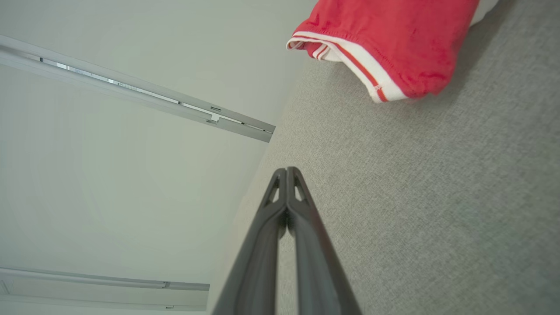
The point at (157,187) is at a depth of 0.825 metres.
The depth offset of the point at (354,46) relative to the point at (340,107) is -0.069 metres.
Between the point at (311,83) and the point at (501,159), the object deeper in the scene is the point at (311,83).
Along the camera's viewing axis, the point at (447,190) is 0.127 metres out.
